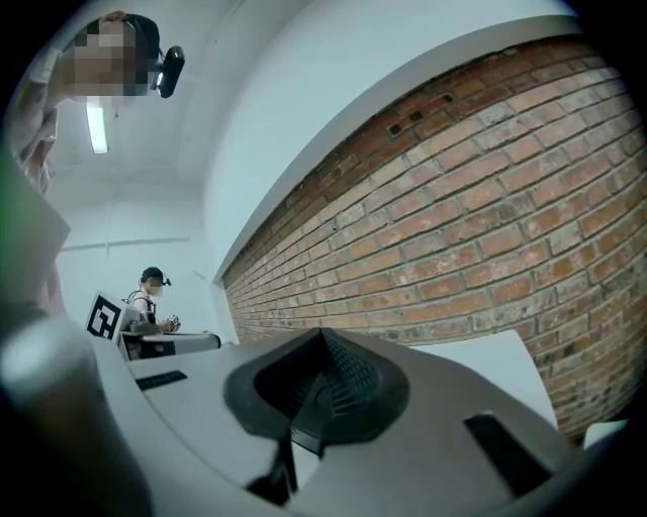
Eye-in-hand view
Operator: How far away does the point at (325, 123) sit from the point where this was shot?
a) 20 inches b) 29 inches c) 42 inches d) 14 inches
Robot: d)
Operator: Which of the point at (211, 261) and the point at (394, 328) is at the greater distance from the camera?
a) the point at (211, 261) b) the point at (394, 328)
Robot: a)
Operator: Where along the depth axis is the point at (283, 126), counting from the camera?
a) 19 inches b) 31 inches c) 49 inches
Robot: a)
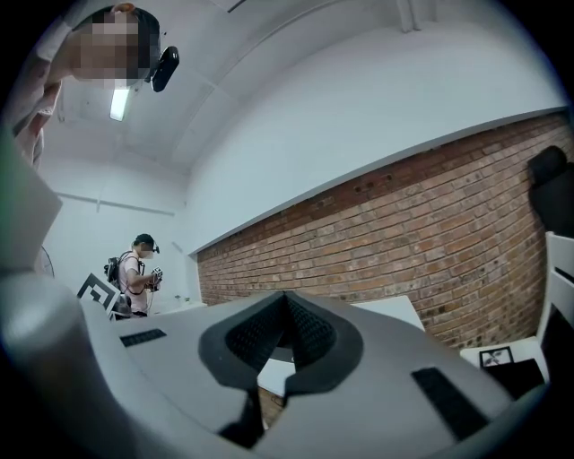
Operator: How far away does the point at (279, 153) sit from the point where this was shot?
a) 150 inches b) 36 inches c) 93 inches d) 58 inches
Robot: b)
Operator: Which of the point at (200, 160) and the point at (314, 111) is at the greater distance from the camera?
a) the point at (200, 160) b) the point at (314, 111)
Robot: a)
Operator: Where along the depth axis is the point at (162, 209), counting from the camera?
a) 70 inches b) 36 inches c) 19 inches d) 10 inches
Robot: a)
